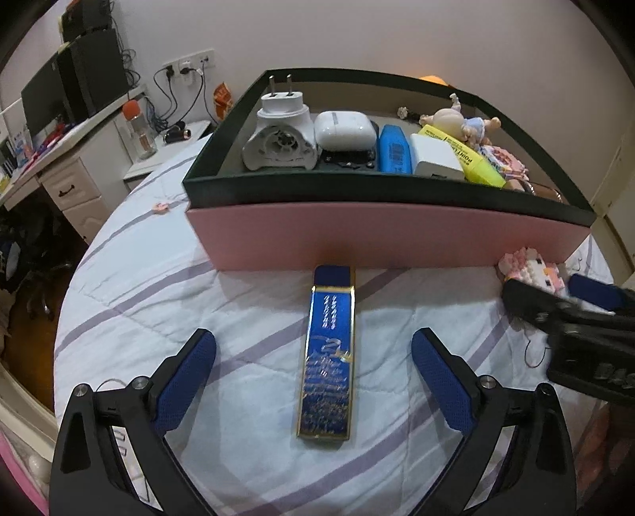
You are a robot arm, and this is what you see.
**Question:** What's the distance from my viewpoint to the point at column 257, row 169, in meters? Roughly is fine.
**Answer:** 0.17 m.

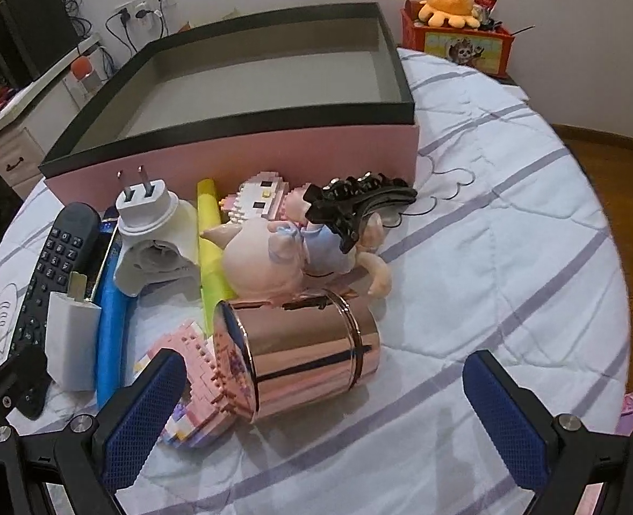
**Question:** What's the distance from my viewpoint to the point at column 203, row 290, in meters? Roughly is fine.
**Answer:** 0.16 m.

